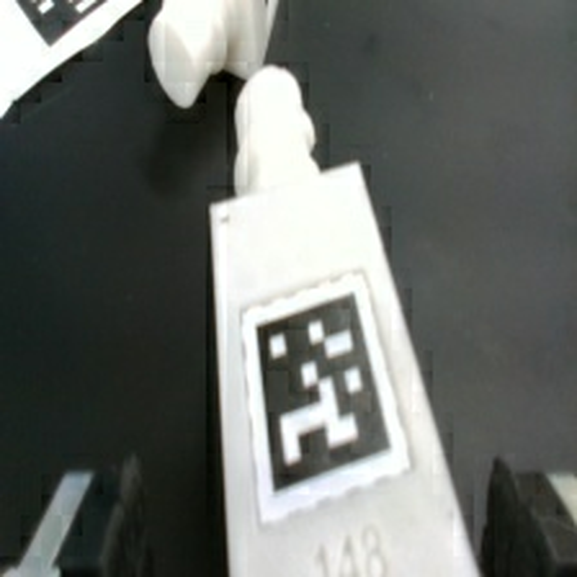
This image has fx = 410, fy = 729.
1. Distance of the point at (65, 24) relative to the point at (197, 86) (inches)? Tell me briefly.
3.7 inches
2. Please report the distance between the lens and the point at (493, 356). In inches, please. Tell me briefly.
Approximately 4.4 inches.
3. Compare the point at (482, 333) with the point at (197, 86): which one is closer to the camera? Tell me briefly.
The point at (482, 333), it seems.
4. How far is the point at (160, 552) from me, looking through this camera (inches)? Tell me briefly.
Depth: 3.8 inches.
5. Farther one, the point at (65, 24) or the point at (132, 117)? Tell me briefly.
The point at (65, 24), it's more distant.
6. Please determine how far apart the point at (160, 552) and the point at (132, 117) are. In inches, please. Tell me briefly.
Roughly 4.2 inches in a straight line.
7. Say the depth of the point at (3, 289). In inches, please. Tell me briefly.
Roughly 5.2 inches from the viewpoint.
